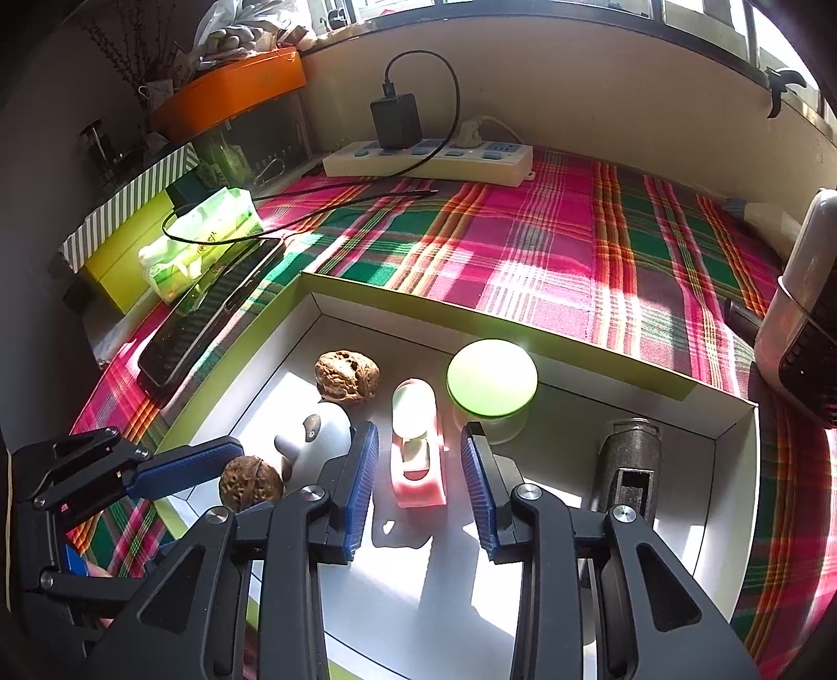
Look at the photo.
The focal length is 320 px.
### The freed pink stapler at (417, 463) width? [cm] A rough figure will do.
roughly 2 centimeters

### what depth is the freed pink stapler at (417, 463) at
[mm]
roughly 111 millimeters

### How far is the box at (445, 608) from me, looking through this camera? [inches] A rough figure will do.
roughly 4 inches

